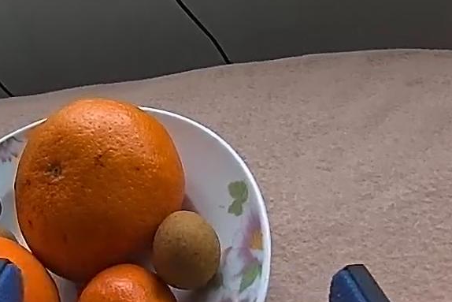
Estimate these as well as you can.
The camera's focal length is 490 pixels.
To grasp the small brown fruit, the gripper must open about 0.9 inches.
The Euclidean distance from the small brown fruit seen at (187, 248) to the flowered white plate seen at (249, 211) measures 1.1 inches.
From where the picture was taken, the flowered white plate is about 7.0 inches away.
